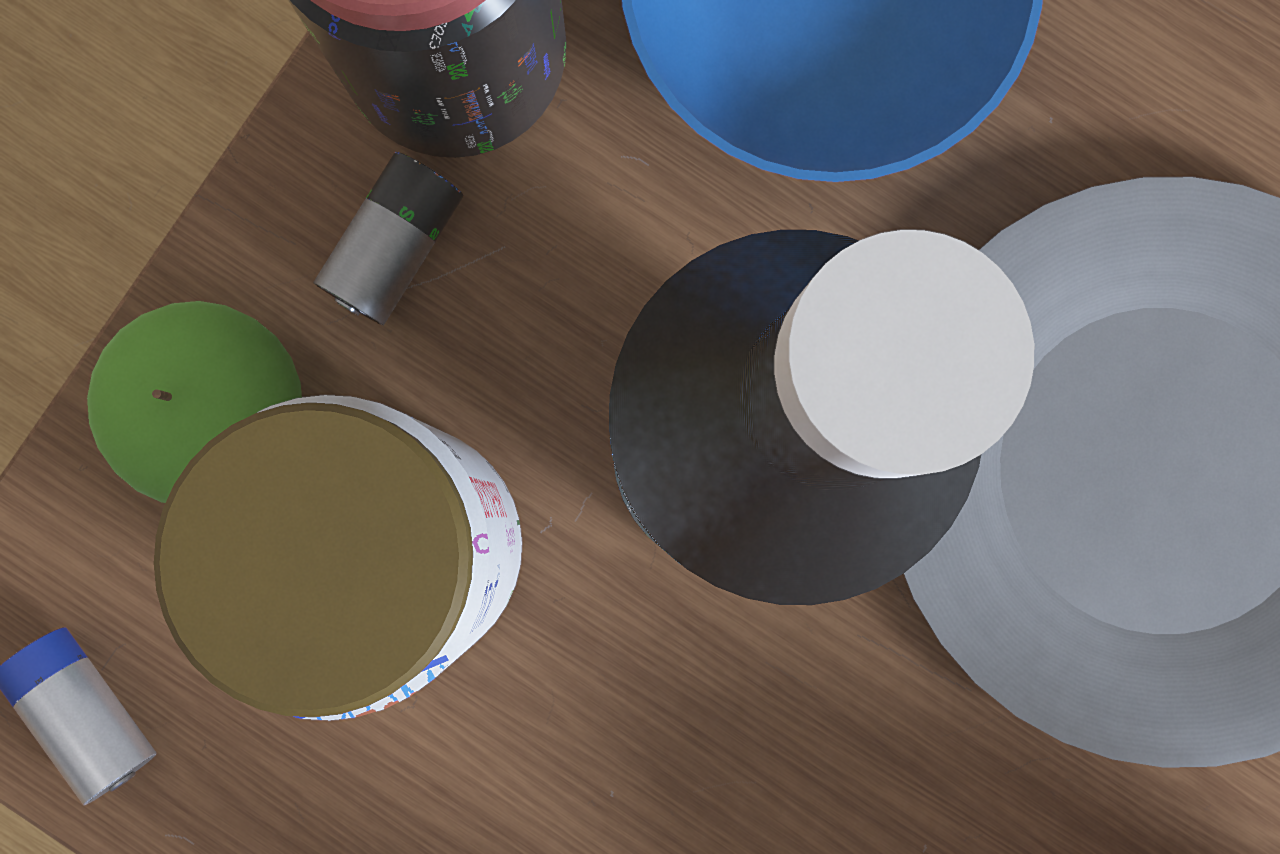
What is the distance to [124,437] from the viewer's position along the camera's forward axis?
1.379 feet

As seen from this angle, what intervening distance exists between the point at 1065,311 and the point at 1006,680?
0.121 m

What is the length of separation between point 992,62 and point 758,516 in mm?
261

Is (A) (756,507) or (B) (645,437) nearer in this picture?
(A) (756,507)

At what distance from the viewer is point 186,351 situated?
42.0 centimetres

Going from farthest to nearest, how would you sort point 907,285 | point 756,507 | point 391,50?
point 391,50 → point 756,507 → point 907,285

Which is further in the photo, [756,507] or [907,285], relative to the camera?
[756,507]

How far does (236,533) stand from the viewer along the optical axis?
33.2 centimetres

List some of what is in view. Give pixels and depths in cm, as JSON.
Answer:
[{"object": "jar", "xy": [333, 556], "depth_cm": 33.2}]

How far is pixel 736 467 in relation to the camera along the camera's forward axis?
0.812ft

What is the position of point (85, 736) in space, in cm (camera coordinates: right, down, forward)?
(-17.0, 9.5, 44.3)

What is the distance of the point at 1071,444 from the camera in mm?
474

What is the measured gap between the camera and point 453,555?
0.333m

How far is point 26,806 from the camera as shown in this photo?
46.7 cm

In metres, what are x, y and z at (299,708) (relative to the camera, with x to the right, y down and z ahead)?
(-0.078, 0.064, 0.330)

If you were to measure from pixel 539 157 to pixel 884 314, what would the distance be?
321 mm

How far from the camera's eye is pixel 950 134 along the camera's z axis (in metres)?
0.449

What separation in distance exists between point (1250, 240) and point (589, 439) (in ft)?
0.737
